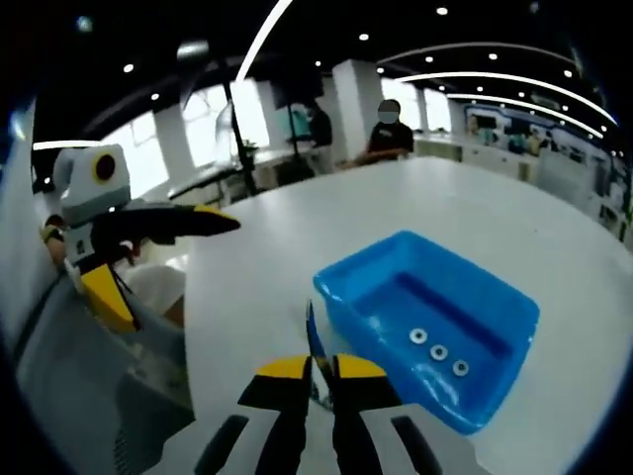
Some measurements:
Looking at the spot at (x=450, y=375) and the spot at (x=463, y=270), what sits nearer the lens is the spot at (x=450, y=375).
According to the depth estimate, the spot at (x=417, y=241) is 7.9in from the camera.
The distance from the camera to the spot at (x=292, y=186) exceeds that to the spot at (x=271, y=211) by 7.0in.
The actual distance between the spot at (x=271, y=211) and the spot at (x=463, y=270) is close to 17.3in.
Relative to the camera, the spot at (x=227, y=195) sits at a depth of 75.4in.
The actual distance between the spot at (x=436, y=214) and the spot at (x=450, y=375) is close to 12.7in.
